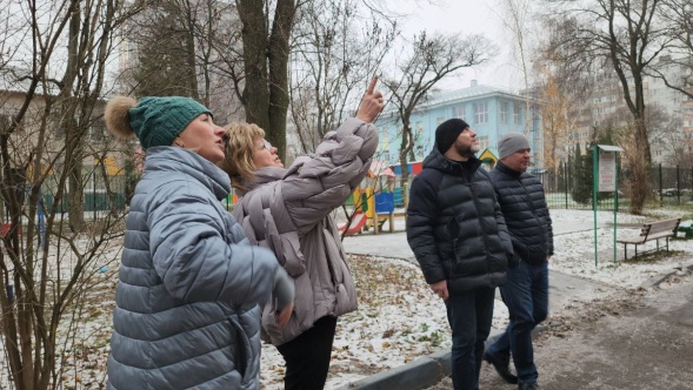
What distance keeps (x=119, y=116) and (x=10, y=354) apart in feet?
5.47

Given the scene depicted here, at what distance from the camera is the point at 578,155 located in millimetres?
27874

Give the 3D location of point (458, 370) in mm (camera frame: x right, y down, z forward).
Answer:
(705, 1108, 3322)

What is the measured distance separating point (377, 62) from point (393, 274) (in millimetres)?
3722

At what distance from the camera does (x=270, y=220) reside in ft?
7.40

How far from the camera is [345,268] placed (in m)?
2.47

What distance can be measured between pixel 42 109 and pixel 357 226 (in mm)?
12899

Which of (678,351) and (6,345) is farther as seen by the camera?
(678,351)

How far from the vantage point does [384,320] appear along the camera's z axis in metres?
5.74

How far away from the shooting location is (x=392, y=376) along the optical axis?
3.96 metres

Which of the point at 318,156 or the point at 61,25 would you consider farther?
the point at 61,25

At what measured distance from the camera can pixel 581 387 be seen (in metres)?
4.09

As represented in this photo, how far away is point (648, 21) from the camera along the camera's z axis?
25913 mm

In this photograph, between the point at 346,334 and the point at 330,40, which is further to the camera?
the point at 330,40

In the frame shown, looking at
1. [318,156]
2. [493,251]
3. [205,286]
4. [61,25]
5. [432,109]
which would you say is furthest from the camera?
[432,109]

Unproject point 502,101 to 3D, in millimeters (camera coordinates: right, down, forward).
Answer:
(16257, -9713, 54699)

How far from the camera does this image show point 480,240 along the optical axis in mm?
3332

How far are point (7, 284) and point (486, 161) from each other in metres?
18.0

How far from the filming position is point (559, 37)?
2637 centimetres

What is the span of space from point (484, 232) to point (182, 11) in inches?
238

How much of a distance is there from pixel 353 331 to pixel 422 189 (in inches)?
95.8

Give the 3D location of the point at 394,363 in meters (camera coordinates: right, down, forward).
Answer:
(0.40, 1.39, 4.34)

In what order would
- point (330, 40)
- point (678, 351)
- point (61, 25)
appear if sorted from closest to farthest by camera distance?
point (61, 25)
point (678, 351)
point (330, 40)
